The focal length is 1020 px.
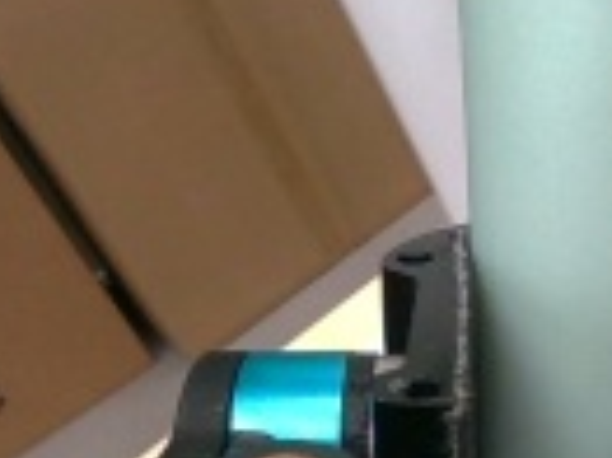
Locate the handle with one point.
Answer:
(586, 137)

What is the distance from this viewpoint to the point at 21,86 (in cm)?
191.6

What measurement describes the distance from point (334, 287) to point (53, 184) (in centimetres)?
59.9

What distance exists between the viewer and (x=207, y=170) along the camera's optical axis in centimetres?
209.7

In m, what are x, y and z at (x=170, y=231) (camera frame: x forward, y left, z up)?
(2.101, 0.260, -0.007)

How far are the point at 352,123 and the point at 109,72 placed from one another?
0.518 meters

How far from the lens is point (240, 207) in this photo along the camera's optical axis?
2147 millimetres

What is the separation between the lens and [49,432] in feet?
7.169

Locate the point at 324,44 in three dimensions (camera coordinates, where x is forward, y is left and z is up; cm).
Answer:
(213.3, -4.6, 37.8)

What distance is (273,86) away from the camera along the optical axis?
2112 mm

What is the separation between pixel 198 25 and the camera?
2.015m

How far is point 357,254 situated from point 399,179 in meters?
0.193

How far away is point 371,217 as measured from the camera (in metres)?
2.287

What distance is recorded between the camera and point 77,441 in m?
2.154
